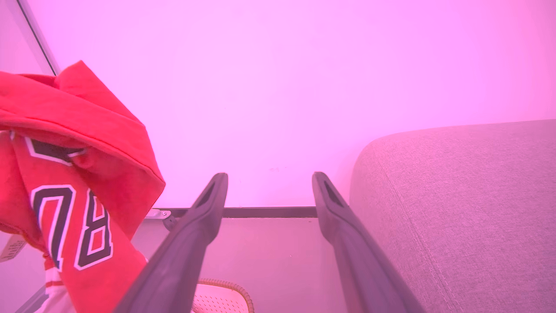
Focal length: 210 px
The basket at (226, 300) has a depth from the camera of 45.1cm.
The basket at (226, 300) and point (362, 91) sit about 58.2cm from each other.
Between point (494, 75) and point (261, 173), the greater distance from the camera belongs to point (261, 173).
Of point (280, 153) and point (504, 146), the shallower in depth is point (504, 146).
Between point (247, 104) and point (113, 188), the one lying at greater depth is point (247, 104).
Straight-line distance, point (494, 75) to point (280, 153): 54.5cm.
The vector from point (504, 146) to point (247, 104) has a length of 54.7cm.
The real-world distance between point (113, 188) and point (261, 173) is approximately 53.0cm.
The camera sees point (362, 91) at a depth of 52.1cm.
